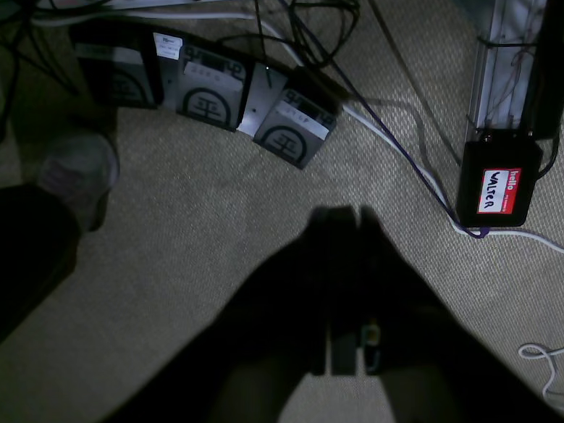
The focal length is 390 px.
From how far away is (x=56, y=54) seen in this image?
0.56m

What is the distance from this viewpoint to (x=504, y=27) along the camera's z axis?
0.40 metres

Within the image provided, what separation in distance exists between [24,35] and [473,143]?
1.894 feet

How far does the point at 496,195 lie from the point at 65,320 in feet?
2.83

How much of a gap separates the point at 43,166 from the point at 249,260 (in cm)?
32.9

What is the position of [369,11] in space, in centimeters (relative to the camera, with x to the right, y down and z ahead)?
(10.3, -23.2, 46.2)

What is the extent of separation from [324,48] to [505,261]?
18.21 inches

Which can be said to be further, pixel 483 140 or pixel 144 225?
pixel 144 225

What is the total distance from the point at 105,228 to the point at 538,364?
2.993 ft

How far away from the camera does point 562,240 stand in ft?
1.96

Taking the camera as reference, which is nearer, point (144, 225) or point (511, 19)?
point (511, 19)

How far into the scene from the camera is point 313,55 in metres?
0.50

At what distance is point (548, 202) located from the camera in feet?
1.86

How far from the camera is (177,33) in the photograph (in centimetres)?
51.3

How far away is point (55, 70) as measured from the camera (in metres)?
0.57

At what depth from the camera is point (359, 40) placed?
482 mm

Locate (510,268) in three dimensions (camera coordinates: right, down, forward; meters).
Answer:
(0.403, 0.100, 0.642)

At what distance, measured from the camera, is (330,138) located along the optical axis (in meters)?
0.56

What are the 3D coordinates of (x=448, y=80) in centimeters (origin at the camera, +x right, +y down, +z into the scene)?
(20.9, -16.5, 47.9)

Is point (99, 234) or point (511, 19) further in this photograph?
point (99, 234)

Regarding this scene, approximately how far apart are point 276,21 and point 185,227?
366 millimetres
